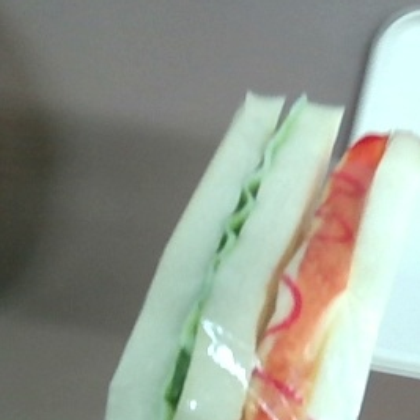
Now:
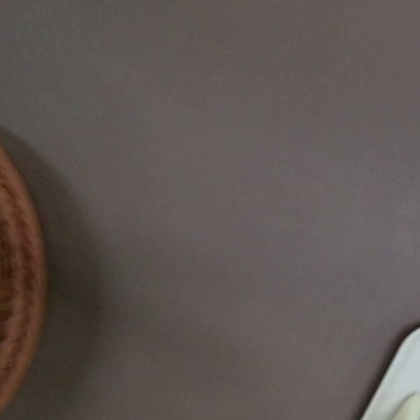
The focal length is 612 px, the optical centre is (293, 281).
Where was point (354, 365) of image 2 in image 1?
[330, 90]
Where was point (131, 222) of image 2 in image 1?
out of view
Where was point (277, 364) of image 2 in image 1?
hidden
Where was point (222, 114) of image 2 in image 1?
out of view
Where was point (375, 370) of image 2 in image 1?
[354, 89]
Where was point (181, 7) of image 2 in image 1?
out of view
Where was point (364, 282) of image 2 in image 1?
out of view
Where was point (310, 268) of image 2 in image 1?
out of view
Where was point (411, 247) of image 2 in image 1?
out of view
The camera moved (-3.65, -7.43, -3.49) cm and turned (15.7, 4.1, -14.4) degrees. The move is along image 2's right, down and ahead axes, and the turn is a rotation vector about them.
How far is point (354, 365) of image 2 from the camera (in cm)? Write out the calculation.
In image 1: (330, 90)
Lens distortion: small
Without the rotation = (330, 90) rotated by (-15.7, -4.1, 14.4) degrees = (309, 271)
Parallax in y = 271 - 365 = -94 px
Pixels from centre = 271 - 281 = -10 px
Depth = (focal length * move down - pixels from centre * move ahead) / parallax = (612 * (-7.43) - (-10) * (-3.49)) / (-94) = (-4547.16 - 34.9) / (-94) = -4582.06 / (-94) = 48.7 cm
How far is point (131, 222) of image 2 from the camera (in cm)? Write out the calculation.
In image 1: out of view, so can't triangulate
Depth by eye ≈ 46.7 cm
